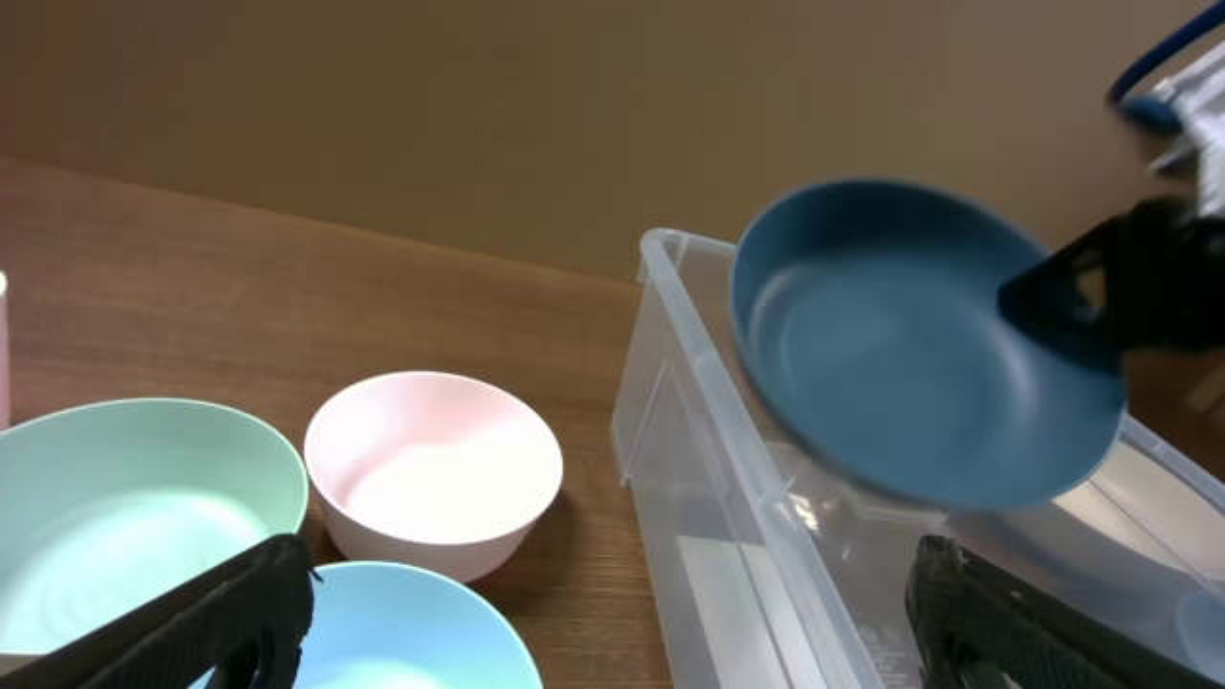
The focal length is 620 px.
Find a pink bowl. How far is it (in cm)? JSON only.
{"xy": [431, 450], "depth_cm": 34.5}
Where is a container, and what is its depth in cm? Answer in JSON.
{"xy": [779, 548], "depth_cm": 18.8}
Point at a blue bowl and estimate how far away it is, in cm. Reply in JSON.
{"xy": [963, 420], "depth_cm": 29.1}
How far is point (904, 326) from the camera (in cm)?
32.2
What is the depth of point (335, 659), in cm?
23.6
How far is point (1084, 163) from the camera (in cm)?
65.1
